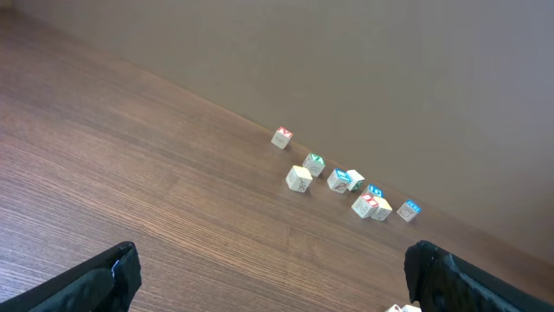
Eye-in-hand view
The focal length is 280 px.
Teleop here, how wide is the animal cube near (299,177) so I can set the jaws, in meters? 0.037 m
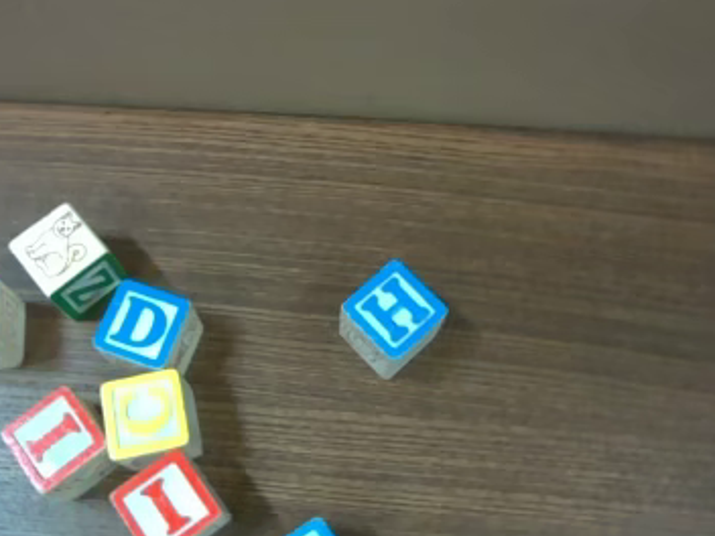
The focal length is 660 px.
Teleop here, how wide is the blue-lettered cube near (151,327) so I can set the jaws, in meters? 0.037 m
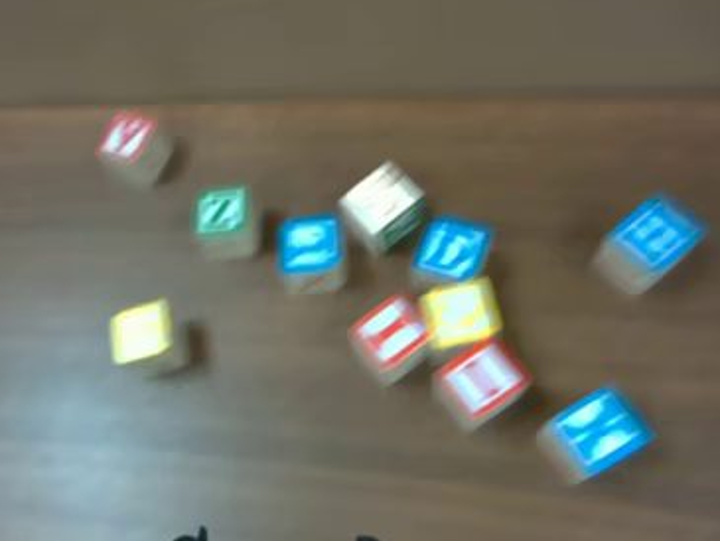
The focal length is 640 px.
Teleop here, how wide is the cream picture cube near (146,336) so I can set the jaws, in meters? 0.041 m
